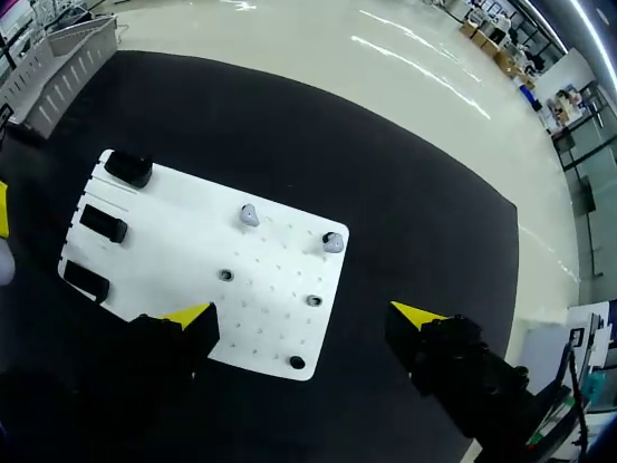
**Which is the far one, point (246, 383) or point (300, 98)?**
It's point (300, 98).

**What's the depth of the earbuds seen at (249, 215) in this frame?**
Looks like 18.2 centimetres.

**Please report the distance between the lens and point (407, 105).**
Point (407, 105) sits about 32.7 centimetres away.

